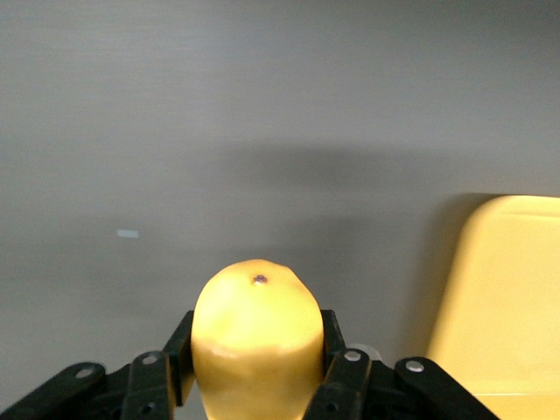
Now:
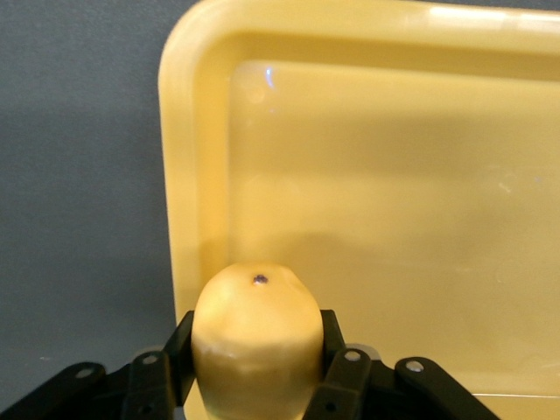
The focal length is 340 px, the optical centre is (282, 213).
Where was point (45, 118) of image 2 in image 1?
[391, 242]
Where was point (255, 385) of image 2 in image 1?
moved
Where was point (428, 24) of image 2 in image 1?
out of view
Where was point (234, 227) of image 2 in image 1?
[474, 298]
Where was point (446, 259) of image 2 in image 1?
out of view
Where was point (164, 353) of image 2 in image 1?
on the gripper
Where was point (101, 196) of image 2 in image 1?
[404, 282]
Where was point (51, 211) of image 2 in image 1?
[373, 291]
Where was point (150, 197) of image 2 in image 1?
[431, 282]
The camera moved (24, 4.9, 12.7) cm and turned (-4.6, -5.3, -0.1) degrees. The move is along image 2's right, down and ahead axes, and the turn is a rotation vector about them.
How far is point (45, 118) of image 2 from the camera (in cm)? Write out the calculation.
Match in image 1: (391, 242)
Lens distortion: small
Without the rotation = (391, 242) rotated by (4.6, 5.3, 0.1) degrees = (426, 215)
Shift in x = 426 - 45 = 381 px
Pixels from centre = 426 - 282 = 144 px
Depth = (focal length · move right - pixels from centre · move ahead) / shift = (340 · 24 - 144 · 12.7) / 381 = (8160 - 1828.8) / 381 = 6331.2 / 381 = 16.6 cm
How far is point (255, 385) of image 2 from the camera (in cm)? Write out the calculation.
Match in image 1: it moved, so can't triangulate
Depth by eye ≈ 11.4 cm
